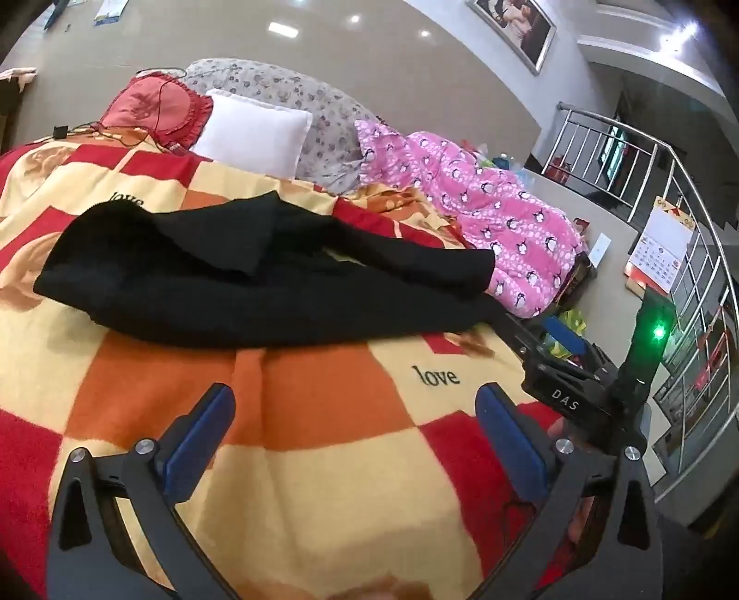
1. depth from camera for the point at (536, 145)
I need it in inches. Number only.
68.7
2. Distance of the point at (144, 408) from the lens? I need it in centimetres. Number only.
10.9
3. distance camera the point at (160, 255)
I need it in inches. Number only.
7.3
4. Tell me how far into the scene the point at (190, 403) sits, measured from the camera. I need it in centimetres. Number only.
12.7
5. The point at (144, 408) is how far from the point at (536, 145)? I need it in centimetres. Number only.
267.8
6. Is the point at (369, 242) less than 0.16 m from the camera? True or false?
false
